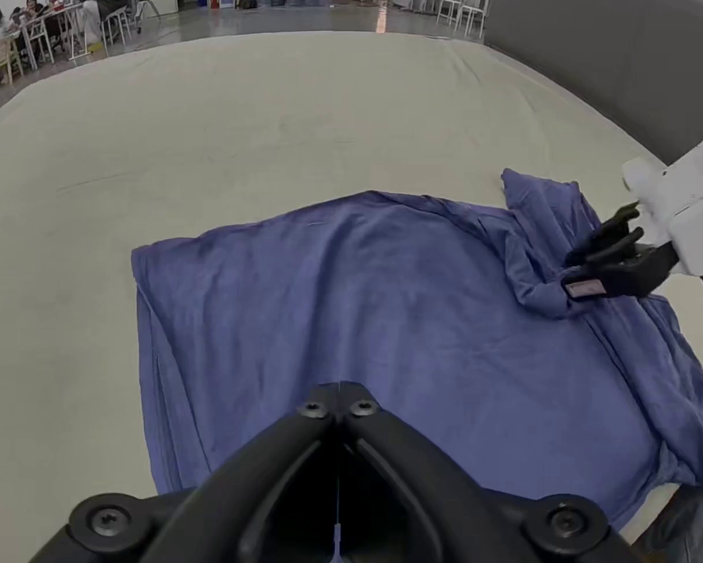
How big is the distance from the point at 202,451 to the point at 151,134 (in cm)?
57.6

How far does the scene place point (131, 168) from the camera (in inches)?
17.82

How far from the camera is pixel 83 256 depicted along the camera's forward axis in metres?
0.34

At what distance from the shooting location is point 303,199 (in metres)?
0.44

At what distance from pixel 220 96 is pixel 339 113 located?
291 mm

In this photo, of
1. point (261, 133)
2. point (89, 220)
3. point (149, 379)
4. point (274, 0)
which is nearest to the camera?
point (149, 379)

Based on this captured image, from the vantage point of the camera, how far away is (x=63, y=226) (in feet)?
1.19

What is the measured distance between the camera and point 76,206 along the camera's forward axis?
38.6cm

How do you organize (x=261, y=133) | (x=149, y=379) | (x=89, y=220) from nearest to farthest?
(x=149, y=379), (x=89, y=220), (x=261, y=133)

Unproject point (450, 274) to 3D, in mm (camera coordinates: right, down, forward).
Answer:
(114, -7, 371)

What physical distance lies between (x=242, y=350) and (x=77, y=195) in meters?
0.41

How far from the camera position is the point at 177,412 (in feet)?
0.82

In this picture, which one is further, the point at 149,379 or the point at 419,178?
the point at 419,178

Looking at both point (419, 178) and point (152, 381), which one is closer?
point (152, 381)

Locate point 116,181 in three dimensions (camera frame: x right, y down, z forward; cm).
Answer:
(-38.0, -15.1, 42.8)

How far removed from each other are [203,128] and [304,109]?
0.692 feet

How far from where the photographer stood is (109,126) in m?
0.54

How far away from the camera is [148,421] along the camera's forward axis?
24.3cm

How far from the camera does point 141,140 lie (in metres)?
0.51

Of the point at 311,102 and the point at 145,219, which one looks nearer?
the point at 145,219

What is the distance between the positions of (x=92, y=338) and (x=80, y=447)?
0.388ft

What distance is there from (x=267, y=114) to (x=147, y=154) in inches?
9.86

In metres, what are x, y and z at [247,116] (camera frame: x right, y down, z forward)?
(-0.206, -0.324, 0.578)
